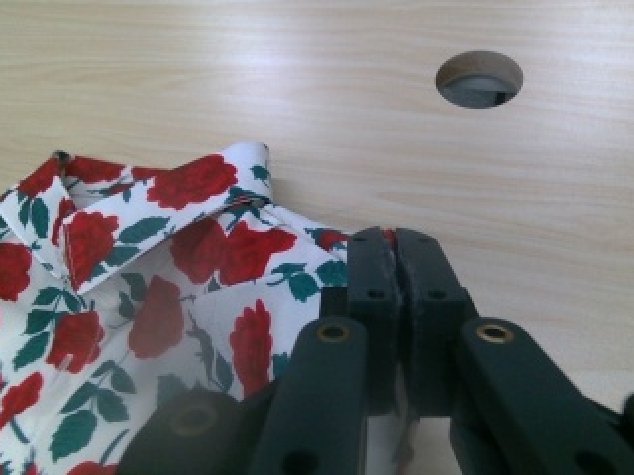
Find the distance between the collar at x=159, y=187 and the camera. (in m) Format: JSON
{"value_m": 0.206}
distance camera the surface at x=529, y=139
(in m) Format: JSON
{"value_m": 0.213}
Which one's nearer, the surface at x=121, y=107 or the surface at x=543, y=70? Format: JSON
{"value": "surface at x=543, y=70"}
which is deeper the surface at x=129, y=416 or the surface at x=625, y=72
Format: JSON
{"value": "surface at x=625, y=72"}
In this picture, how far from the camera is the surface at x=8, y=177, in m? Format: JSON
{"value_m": 0.290}
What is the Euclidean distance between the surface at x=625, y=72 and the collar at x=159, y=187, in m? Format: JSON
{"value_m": 0.251}
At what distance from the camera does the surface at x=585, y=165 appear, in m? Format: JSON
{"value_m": 0.198}
